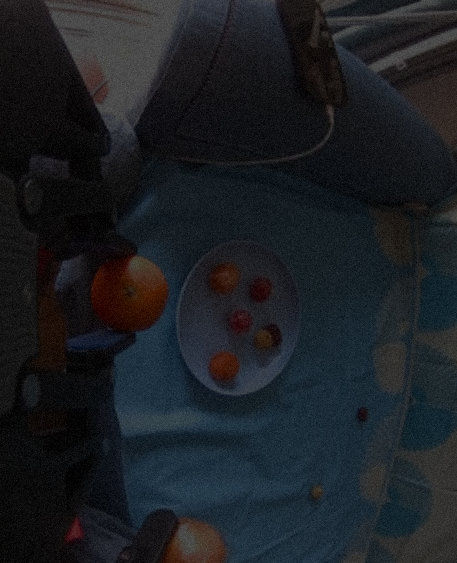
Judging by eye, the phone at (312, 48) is 30.0 centimeters from the camera.
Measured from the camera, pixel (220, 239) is 41.5 centimeters away.
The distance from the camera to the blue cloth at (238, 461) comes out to 42.9 centimeters.
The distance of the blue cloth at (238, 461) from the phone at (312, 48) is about 54.8 centimeters.
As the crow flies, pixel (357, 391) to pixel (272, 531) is 31.7 centimeters.
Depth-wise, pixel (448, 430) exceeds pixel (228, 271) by 19.7 centimeters.
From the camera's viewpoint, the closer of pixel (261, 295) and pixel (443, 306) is pixel (261, 295).
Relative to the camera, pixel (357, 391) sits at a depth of 59.4 centimeters.
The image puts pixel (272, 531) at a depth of 46.9 centimeters.
